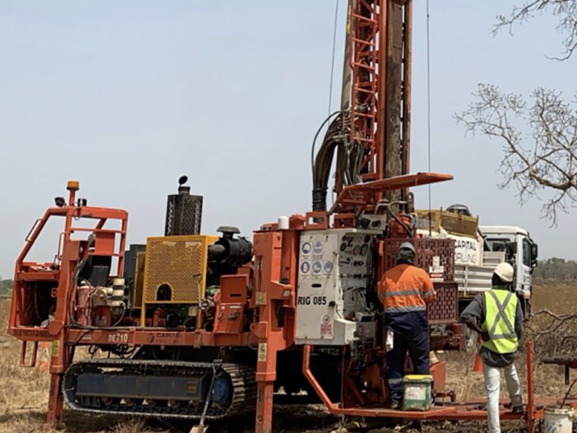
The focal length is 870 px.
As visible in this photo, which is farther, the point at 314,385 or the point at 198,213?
the point at 198,213

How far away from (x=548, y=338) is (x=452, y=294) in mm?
8136

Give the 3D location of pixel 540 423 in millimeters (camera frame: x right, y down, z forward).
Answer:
(2723, 2236, 9369)

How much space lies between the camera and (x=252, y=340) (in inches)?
417

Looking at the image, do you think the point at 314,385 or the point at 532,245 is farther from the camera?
the point at 532,245

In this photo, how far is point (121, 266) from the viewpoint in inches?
495

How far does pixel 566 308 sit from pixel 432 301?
64.9 ft

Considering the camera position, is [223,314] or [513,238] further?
[513,238]

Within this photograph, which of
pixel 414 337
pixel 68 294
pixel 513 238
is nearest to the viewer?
pixel 414 337

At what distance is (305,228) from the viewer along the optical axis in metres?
10.5

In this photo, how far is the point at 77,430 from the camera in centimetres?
1160

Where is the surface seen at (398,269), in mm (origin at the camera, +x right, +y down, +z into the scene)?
(1250, 608, 9913)

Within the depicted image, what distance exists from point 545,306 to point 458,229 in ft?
51.0

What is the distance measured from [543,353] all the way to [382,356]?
8.35 m

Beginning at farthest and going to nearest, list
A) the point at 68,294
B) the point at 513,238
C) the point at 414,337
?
the point at 513,238 > the point at 68,294 > the point at 414,337

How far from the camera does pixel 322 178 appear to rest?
12.0m

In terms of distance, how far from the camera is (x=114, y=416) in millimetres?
12517

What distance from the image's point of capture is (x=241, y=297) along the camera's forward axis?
10819mm

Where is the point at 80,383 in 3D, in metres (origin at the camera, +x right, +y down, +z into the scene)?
(-2.70, 2.17, 11.43)

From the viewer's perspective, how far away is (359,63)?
1180 cm

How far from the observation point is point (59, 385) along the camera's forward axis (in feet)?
38.5

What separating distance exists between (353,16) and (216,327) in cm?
455

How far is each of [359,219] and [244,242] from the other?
6.06ft
